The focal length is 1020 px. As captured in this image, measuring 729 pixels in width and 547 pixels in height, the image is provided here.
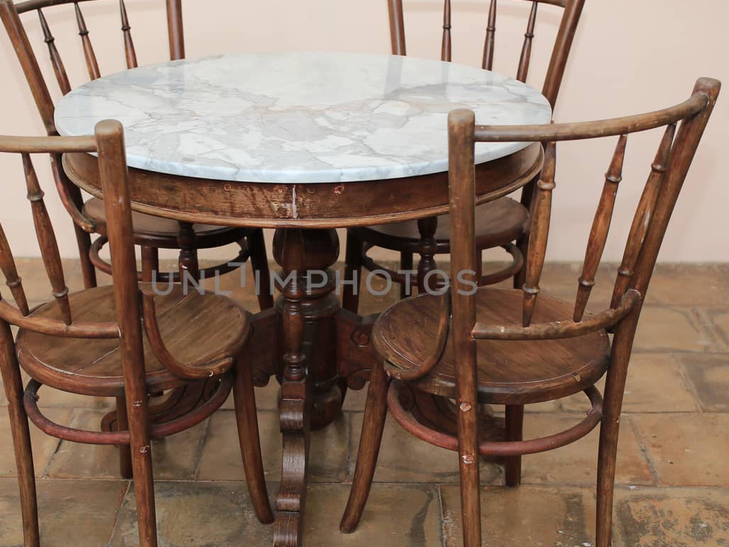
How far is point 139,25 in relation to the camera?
122 inches

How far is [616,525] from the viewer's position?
2.11 m

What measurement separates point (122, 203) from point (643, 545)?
4.07 ft

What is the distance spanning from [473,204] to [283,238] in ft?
2.15

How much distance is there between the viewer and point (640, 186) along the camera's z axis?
11.1 ft

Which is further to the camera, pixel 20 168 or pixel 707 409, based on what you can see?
pixel 20 168

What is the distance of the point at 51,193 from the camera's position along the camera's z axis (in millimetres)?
3295

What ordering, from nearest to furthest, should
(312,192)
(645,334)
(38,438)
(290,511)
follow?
(312,192), (290,511), (38,438), (645,334)

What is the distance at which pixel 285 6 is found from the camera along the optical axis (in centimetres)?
308

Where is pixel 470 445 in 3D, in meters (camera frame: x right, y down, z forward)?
(0.18, 0.29, 1.71)

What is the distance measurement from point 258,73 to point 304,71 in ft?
0.35

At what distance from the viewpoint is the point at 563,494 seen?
2.20 metres

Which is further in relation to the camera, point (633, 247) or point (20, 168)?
point (20, 168)

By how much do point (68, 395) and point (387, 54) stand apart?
1.34 metres

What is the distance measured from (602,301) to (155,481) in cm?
152

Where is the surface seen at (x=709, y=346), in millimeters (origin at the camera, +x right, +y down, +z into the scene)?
(948, 201, 2855)

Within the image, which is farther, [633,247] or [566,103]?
[566,103]

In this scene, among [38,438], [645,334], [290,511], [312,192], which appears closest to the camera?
[312,192]

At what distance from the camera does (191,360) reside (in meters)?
1.79

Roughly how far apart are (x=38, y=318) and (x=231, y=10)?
64.2 inches

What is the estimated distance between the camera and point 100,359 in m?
1.80

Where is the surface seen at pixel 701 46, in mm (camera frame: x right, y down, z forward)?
(1016, -687, 3141)

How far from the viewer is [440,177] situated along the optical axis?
5.60ft
